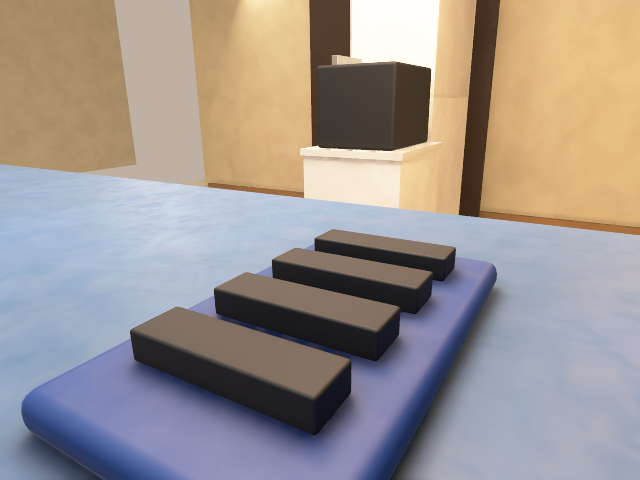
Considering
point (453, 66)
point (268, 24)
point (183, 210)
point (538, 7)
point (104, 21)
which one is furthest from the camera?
point (104, 21)

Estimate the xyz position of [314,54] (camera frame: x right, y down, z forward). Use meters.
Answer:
(-0.052, -1.741, 4.132)

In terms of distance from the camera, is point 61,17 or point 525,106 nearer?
point 525,106

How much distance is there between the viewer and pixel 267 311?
0.27m

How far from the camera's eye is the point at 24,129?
6250 mm

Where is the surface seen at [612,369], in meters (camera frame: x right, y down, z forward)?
(0.183, 0.081, 0.276)

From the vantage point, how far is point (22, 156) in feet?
20.59

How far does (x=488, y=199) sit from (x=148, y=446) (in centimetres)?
395.3

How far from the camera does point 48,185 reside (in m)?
0.95

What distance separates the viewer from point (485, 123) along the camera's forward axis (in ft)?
11.59

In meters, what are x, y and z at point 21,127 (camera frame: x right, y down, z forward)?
(-4.212, -1.587, 6.213)

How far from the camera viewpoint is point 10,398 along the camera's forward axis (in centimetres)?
25.6

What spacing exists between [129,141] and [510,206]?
21.372 ft

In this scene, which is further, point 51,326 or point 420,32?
point 420,32

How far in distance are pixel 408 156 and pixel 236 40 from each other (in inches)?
140.57

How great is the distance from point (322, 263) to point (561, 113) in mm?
3680

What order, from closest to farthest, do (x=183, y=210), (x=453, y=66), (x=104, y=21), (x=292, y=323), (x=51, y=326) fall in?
(x=292, y=323), (x=51, y=326), (x=183, y=210), (x=453, y=66), (x=104, y=21)

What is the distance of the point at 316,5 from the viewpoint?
157.33 inches

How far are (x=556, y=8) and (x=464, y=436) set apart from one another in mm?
3852

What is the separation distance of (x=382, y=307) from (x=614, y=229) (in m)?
3.80

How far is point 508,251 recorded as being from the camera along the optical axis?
494mm

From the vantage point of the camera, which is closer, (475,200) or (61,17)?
(475,200)

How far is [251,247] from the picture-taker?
0.52 m
